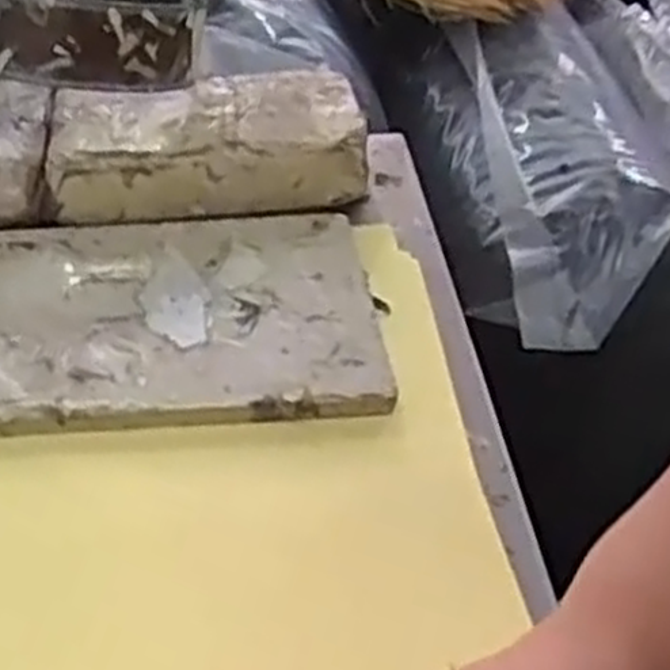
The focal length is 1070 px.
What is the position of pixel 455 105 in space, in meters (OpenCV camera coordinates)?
(0.092, -0.177, 0.828)

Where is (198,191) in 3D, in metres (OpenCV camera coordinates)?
(-0.085, -0.089, 0.662)

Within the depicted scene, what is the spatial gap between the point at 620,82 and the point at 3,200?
492mm

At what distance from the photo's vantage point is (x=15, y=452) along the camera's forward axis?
51.7cm

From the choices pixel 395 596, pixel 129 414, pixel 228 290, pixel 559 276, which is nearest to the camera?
pixel 395 596

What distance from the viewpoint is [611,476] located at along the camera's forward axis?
2.440 ft

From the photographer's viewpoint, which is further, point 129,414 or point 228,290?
point 228,290

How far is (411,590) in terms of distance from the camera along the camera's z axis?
1.578 ft

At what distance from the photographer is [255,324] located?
588 mm

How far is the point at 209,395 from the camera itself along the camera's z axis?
21.58 inches

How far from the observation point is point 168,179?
65.1 centimetres

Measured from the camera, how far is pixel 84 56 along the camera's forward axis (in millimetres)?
607

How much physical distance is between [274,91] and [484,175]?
167mm

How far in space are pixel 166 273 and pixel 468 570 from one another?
24.1cm

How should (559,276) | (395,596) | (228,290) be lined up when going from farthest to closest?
(559,276)
(228,290)
(395,596)

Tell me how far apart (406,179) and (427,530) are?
295 millimetres

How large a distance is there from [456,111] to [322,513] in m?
0.413

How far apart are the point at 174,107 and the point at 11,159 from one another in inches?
4.35

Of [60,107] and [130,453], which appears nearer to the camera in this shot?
[130,453]

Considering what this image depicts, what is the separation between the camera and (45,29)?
1.962 ft

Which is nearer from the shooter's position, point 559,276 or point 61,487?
point 61,487

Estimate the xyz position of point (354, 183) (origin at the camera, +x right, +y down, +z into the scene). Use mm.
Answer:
(12, -96, 682)

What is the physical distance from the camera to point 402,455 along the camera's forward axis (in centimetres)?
54.4
